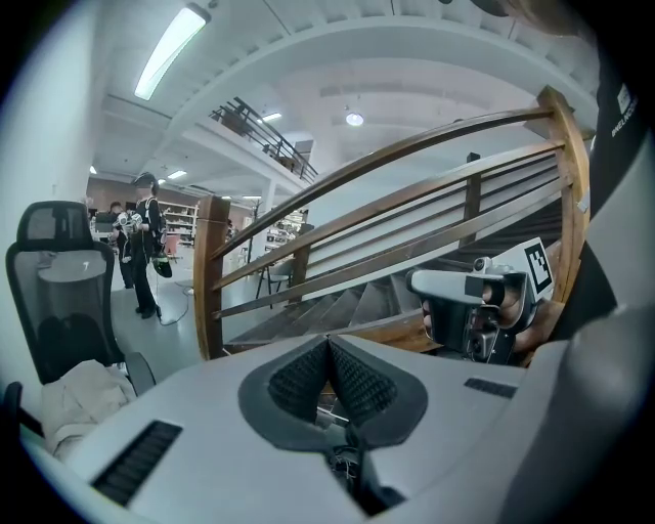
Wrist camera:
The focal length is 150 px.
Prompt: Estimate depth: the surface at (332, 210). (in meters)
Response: Around 2.192 meters.

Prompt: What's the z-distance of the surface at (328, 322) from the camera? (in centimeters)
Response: Around 101.4 centimeters.

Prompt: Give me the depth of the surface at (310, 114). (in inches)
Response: Around 129.0 inches.

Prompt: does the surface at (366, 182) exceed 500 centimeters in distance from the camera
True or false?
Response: False.

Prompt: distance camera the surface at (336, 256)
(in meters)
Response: Around 2.192 meters.

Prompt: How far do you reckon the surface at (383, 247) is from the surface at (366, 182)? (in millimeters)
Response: Around 921 millimeters.

